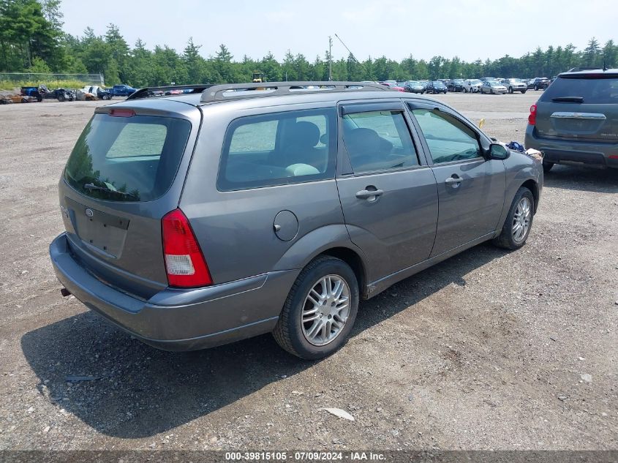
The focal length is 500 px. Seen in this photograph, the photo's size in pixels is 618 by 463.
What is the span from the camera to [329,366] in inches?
140

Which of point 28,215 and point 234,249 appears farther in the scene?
point 28,215

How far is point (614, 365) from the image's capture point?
353cm

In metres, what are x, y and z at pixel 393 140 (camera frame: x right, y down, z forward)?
(0.70, -0.76, 4.12)

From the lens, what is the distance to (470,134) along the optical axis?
4875 mm

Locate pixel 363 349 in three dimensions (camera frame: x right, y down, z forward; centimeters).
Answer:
(42, 90, 379)

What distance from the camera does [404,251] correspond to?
13.5 ft

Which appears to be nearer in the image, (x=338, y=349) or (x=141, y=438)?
(x=141, y=438)

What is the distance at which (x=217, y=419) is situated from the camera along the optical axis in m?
3.03

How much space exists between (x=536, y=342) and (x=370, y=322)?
4.23 feet

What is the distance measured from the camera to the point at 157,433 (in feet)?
9.57

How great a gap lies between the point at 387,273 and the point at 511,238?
2213mm

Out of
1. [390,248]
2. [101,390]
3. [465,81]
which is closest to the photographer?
[101,390]

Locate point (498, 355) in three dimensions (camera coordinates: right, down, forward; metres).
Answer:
(1.40, 0.92, 3.67)

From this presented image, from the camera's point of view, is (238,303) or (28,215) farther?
(28,215)

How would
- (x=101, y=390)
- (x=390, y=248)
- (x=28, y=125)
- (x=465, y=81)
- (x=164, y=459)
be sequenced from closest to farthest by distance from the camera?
(x=164, y=459)
(x=101, y=390)
(x=390, y=248)
(x=28, y=125)
(x=465, y=81)

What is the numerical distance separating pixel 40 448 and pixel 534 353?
3323 millimetres

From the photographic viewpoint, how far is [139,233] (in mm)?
2945

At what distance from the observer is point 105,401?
320 centimetres

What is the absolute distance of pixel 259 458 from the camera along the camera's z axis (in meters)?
2.72

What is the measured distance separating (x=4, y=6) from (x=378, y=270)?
94306mm

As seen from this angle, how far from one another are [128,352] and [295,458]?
5.61ft

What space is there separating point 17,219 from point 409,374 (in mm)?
6248
